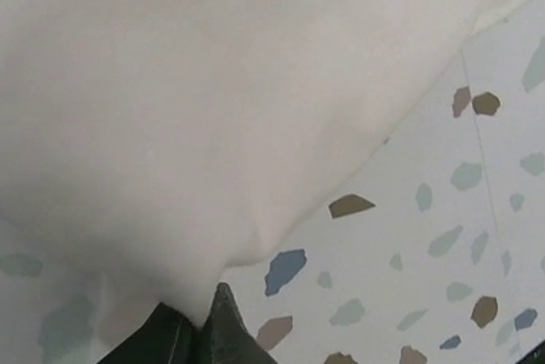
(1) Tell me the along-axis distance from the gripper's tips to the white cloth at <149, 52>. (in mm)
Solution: Approx. 36 millimeters.
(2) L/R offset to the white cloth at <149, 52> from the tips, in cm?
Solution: 1.2 centimeters to the left.
